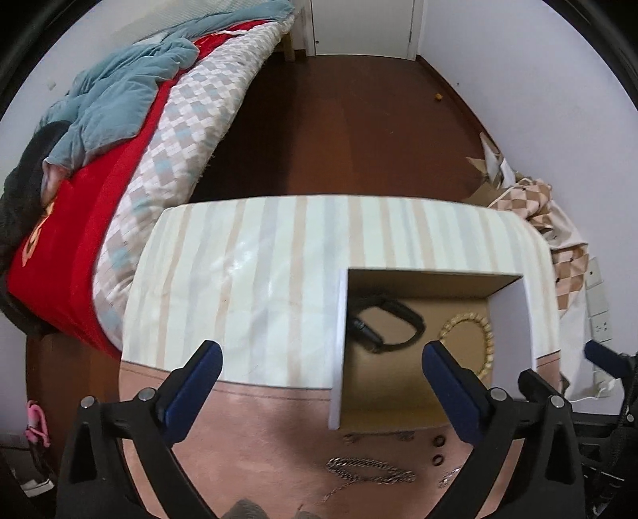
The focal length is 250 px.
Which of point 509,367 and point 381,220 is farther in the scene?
point 381,220

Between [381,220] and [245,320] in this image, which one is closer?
[245,320]

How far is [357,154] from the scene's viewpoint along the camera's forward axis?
3.027 feet

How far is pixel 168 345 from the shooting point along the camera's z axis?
0.23 meters

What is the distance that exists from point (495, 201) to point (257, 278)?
690mm

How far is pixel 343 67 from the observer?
1313mm

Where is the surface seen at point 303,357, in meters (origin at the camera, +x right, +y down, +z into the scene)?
(-0.017, 0.085, 0.225)

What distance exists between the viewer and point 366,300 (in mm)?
226

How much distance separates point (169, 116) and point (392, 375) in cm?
60.6

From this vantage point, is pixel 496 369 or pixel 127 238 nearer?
pixel 496 369

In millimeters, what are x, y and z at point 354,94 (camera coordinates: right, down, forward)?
(192, -1002, 1132)

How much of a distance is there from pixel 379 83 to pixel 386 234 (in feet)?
4.96

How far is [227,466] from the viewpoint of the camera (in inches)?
7.13

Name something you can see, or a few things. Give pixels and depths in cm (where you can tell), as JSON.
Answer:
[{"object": "bed", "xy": [131, 131], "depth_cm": 31.7}, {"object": "gold bead bracelet", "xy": [476, 332]}, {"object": "black bracelet", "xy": [388, 325]}, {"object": "pink cloth", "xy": [254, 431], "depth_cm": 19.8}, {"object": "open cardboard box", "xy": [414, 403], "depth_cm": 20.0}]

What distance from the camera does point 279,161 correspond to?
922 millimetres

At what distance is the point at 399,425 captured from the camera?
14.4 cm

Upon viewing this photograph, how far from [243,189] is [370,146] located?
560 millimetres

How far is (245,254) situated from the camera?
27.0 centimetres
